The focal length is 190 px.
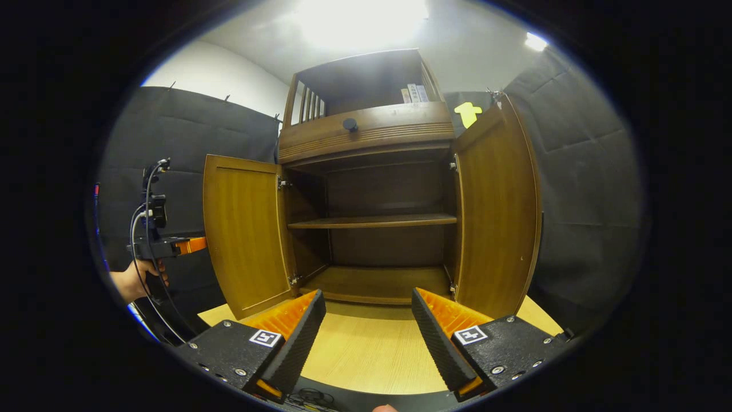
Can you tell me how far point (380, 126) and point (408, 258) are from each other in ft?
2.080

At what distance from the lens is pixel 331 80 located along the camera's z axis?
653 mm

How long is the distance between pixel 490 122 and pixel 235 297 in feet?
2.349

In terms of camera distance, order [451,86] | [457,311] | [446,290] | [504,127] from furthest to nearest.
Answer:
[451,86], [446,290], [504,127], [457,311]

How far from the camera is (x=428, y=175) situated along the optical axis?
0.735 metres

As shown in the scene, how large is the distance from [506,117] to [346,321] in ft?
2.389

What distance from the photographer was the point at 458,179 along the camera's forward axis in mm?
424

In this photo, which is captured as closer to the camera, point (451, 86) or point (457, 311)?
point (457, 311)

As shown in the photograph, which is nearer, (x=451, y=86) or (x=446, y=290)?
(x=446, y=290)

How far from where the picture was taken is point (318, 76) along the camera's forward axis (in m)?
0.612

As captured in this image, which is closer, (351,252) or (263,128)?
(351,252)

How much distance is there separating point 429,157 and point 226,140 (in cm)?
112.7

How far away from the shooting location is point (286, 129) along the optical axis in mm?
535

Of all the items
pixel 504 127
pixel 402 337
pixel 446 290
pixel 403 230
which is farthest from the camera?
pixel 403 230

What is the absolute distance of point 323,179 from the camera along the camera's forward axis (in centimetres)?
80.9

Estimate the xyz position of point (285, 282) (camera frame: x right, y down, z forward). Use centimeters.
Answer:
(-27.6, 27.6, 52.9)

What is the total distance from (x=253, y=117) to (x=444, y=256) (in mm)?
1518

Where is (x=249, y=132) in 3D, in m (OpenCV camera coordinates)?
(-0.801, -0.596, 0.954)

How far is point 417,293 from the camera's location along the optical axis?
0.131 metres

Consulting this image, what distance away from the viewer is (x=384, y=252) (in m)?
0.828

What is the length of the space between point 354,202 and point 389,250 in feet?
0.971

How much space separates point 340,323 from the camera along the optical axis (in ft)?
1.681

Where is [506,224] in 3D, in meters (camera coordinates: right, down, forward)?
(0.211, 0.025, 0.222)
